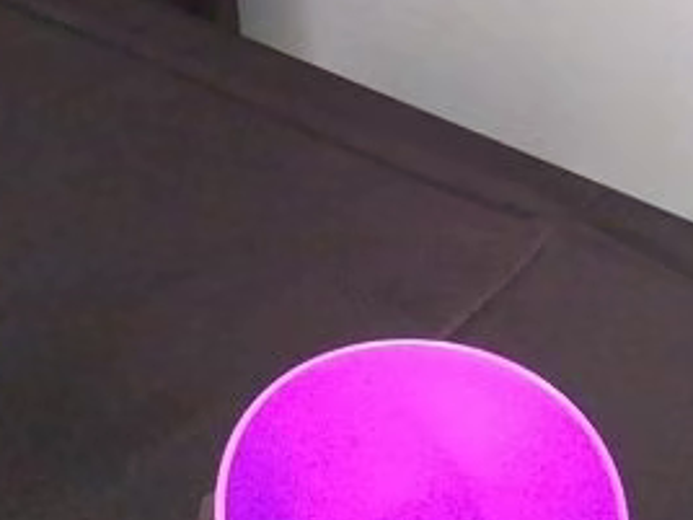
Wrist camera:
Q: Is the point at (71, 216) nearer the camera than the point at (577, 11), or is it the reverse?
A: point at (71, 216)
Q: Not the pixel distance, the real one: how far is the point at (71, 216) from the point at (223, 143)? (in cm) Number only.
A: 8.6
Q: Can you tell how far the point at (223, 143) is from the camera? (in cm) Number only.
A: 50.8
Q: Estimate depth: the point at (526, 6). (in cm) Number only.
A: 77.9
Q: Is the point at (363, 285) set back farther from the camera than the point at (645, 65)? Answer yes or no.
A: no
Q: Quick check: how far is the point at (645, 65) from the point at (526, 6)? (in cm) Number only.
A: 10.7
